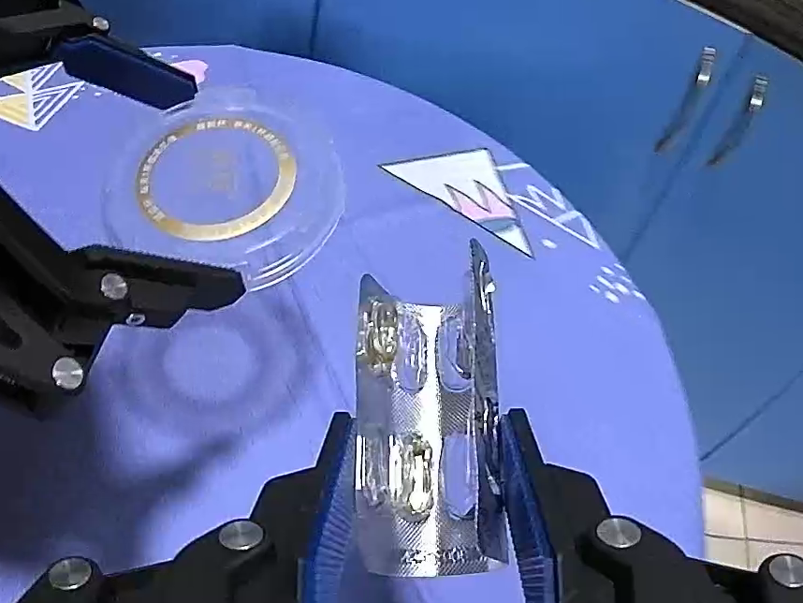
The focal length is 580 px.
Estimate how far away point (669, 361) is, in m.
0.327
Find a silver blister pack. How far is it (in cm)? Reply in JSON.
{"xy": [430, 512], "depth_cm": 12.6}
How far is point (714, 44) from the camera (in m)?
0.428
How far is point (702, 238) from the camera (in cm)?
58.1
